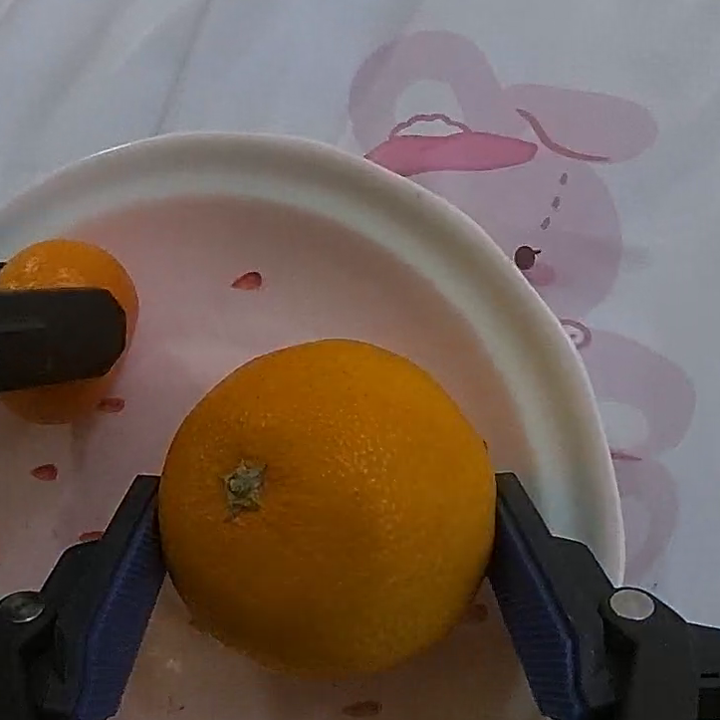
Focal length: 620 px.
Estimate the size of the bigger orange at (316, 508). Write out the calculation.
Actual size ≈ 5.5 cm
Edge pixels: (159, 508), (494, 508)
Size in the image = 494 - 159 = 335 px
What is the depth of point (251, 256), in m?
0.155
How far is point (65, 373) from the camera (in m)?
0.113
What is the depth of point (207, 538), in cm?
9.0
